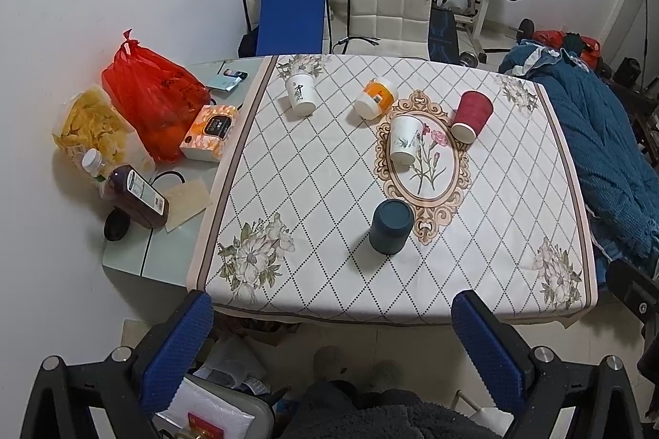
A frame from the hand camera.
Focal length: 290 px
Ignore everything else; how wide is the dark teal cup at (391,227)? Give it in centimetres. Probably around 6.7 centimetres.
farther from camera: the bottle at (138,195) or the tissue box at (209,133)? The tissue box sits farther back.
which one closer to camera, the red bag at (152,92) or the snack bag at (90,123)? Pretty sure it's the snack bag.
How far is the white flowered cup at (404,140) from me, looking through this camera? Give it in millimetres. The white flowered cup at (404,140) sits about 569 millimetres away.
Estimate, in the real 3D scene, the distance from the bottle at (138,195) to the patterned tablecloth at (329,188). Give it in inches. approx 15.3 inches
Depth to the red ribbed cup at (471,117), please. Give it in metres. Close to 0.583 metres.
